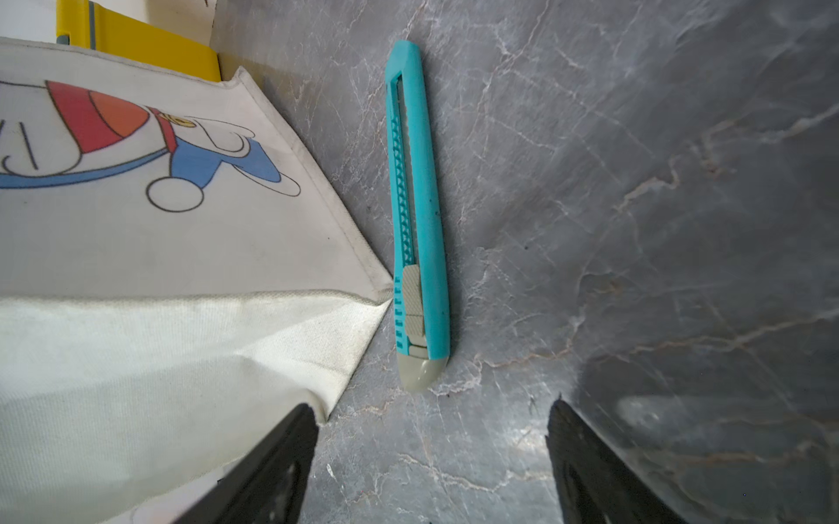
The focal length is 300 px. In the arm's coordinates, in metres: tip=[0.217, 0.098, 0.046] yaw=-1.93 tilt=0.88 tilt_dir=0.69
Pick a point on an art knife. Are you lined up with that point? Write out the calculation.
Art knife: at (416, 218)
Where the gripper would land if lowered vertically: (498, 380)
Offset right in the image: about -0.037 m
Offset up in the image: about 0.063 m
Image right, in the arm's axes = (cos(yaw), sin(yaw)) = (cos(-1.93), sin(-1.93)) = (-0.352, -0.936)
Image up, in the arm's axes = (-sin(yaw), cos(yaw)) = (0.936, -0.352)
Move = offset right * image right + offset up * image up = -0.037 * (-0.352, -0.936) + 0.063 * (0.936, -0.352) = (0.072, 0.012) m
Target = tip + move = (0.217, 0.098) + (0.072, 0.012) = (0.289, 0.110) m
Length of the move = sqrt(0.072^2 + 0.012^2) = 0.073 m
Lined up (within 0.02 m)? 0.073 >= 0.02, so no
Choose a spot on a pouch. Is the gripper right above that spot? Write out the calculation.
Pouch: at (136, 226)
Where the gripper would land if lowered vertically: (498, 380)
Offset right in the image: about -0.108 m
Offset up in the image: about 0.059 m
Image right, in the arm's axes = (cos(yaw), sin(yaw)) = (cos(-1.93), sin(-1.93)) = (-0.352, -0.936)
Image up, in the arm's axes = (-sin(yaw), cos(yaw)) = (0.936, -0.352)
Move = offset right * image right + offset up * image up = -0.108 * (-0.352, -0.936) + 0.059 * (0.936, -0.352) = (0.093, 0.080) m
Target = tip + move = (0.217, 0.098) + (0.093, 0.080) = (0.310, 0.178) m
Length of the move = sqrt(0.093^2 + 0.080^2) = 0.123 m
Lined up (within 0.02 m)? 0.123 >= 0.02, so no
